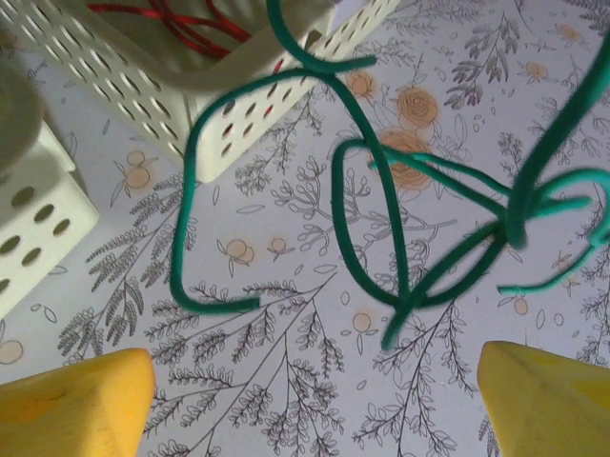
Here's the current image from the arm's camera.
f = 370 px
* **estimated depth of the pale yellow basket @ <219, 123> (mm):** 143
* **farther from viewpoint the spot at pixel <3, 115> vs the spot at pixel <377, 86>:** spot at pixel <377, 86>
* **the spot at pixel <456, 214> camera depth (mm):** 208
